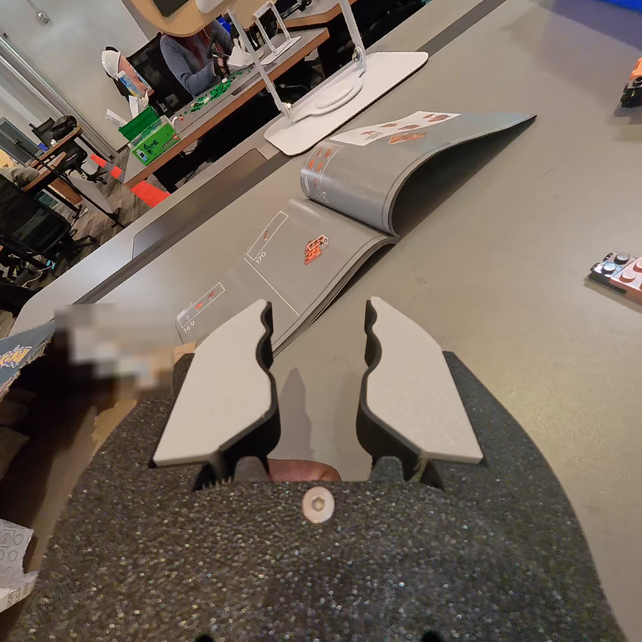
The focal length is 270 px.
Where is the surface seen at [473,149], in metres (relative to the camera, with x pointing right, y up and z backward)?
(0.131, 0.147, -0.230)

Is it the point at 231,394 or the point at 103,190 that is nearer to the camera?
the point at 231,394

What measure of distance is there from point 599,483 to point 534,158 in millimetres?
211

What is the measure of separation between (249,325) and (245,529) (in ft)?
0.23

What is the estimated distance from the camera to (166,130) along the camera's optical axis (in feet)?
4.20

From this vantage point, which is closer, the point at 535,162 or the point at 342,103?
the point at 535,162

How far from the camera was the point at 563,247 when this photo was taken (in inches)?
6.16

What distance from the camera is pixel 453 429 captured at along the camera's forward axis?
0.07m

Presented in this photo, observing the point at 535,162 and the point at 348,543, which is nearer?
the point at 348,543

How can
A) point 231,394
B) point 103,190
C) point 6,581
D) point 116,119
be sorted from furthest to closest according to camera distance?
point 103,190 → point 116,119 → point 6,581 → point 231,394

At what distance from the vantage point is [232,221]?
1.139ft

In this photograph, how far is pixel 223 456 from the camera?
0.207 feet

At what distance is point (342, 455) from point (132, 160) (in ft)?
6.60

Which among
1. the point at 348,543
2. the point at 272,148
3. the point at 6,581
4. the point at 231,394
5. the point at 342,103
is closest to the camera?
the point at 348,543

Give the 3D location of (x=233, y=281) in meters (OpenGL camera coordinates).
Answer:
(-0.085, 0.039, -0.264)

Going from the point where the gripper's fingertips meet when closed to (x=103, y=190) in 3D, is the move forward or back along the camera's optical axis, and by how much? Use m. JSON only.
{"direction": "forward", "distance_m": 4.687}

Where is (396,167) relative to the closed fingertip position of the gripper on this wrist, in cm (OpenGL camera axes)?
(5.4, 9.9, -4.7)

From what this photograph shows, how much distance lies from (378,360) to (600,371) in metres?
0.11

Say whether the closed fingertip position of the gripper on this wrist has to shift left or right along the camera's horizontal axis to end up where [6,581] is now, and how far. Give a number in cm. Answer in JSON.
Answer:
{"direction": "left", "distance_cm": 19.0}

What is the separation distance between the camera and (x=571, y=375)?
124mm

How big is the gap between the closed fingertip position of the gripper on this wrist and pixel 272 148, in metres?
0.39

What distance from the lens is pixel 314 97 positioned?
1.403 ft

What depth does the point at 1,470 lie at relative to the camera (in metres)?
0.25

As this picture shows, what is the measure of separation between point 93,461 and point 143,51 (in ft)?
12.22

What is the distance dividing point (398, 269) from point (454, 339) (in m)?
0.07

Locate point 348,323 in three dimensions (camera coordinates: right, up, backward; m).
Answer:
(0.019, -0.002, -0.191)

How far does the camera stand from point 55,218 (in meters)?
2.80
